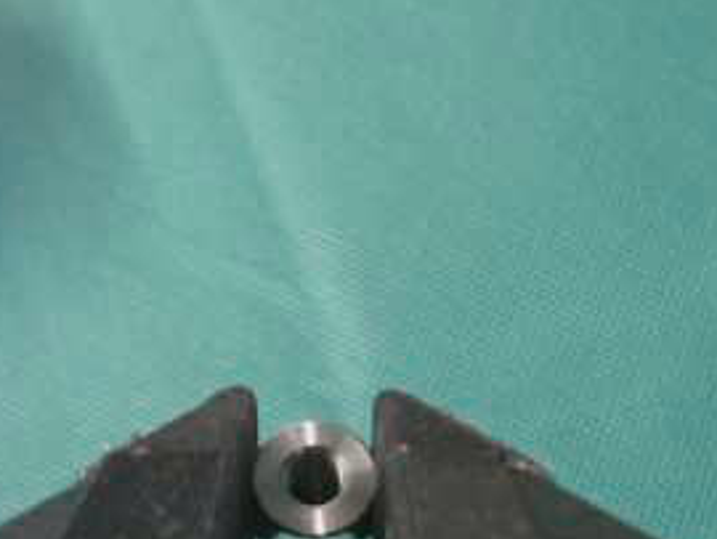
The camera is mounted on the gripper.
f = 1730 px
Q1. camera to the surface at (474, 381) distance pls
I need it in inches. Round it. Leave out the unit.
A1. 11

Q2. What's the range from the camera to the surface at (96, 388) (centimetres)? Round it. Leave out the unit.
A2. 28

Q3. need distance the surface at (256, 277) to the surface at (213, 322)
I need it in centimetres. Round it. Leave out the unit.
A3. 1

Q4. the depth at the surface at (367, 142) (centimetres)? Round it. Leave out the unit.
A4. 31

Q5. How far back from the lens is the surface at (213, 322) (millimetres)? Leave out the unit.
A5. 287

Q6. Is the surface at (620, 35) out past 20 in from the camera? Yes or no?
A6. no

